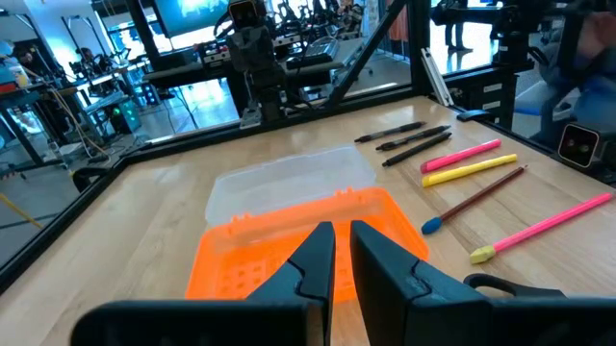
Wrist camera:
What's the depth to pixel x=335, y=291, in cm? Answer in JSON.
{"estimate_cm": 26.9}

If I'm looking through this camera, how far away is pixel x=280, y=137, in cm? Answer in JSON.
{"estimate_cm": 68.5}

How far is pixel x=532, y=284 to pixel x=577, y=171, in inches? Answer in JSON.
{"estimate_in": 7.9}

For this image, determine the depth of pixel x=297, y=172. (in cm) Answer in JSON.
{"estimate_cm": 48.4}

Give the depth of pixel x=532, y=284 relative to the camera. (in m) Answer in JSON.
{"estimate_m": 0.252}

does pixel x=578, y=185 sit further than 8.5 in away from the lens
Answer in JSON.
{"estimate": true}

